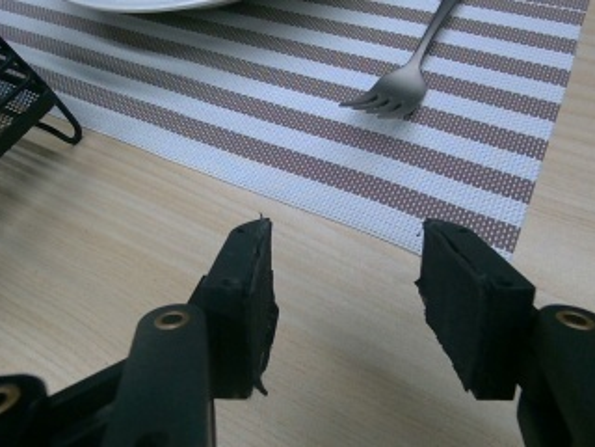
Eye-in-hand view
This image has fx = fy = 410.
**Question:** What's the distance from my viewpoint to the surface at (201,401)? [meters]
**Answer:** 0.051 m

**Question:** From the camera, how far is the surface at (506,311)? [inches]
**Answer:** 2.6 in

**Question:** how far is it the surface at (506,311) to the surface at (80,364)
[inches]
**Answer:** 5.6 in

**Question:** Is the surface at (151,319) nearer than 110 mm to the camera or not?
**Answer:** yep

